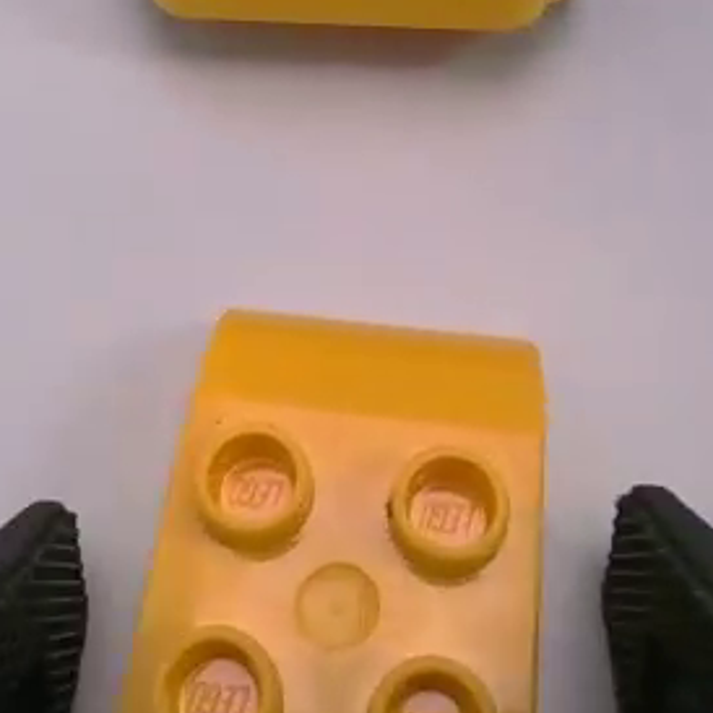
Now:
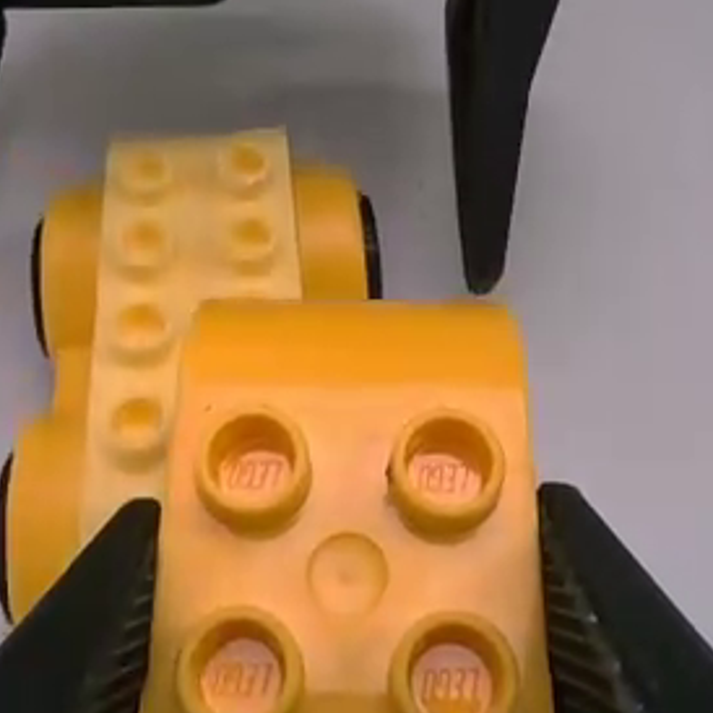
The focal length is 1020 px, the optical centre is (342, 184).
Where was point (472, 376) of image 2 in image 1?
moved
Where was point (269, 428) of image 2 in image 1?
moved
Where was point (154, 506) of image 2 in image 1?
on the gripper
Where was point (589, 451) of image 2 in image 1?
out of view
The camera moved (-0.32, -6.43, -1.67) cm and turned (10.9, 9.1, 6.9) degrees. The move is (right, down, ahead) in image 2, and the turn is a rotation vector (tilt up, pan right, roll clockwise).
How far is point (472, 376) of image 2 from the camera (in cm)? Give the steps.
In image 1: it moved, so can't triangulate
Estimated depth ≈ 9.0 cm
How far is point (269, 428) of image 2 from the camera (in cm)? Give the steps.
In image 1: it moved, so can't triangulate
Estimated depth ≈ 8.4 cm
